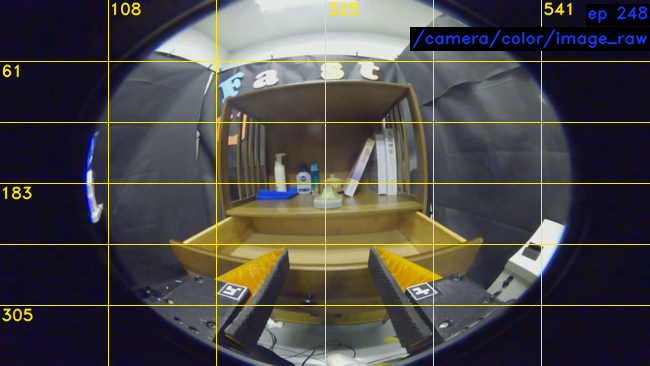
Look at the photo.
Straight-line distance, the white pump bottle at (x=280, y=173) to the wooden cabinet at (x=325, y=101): 36.8 centimeters.
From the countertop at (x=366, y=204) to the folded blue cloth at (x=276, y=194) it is 33.5 centimeters.
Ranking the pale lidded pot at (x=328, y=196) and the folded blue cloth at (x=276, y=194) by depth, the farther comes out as the folded blue cloth.
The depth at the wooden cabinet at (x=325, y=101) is 49.6 centimeters.
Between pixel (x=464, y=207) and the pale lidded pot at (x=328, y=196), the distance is 85.6 centimeters.
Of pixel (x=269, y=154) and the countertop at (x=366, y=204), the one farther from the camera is pixel (x=269, y=154).
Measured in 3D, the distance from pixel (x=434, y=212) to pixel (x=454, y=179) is 31.3 centimeters.
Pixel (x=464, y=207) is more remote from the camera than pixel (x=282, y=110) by 19.7 centimeters.
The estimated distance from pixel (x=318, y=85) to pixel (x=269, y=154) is 45.9 centimeters.
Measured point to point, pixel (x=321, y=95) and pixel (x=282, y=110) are 17.9 centimeters apart.
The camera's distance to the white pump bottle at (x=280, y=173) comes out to 66.1 centimeters.
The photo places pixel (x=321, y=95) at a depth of 44.3 centimeters.
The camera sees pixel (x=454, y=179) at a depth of 80.3 centimeters.
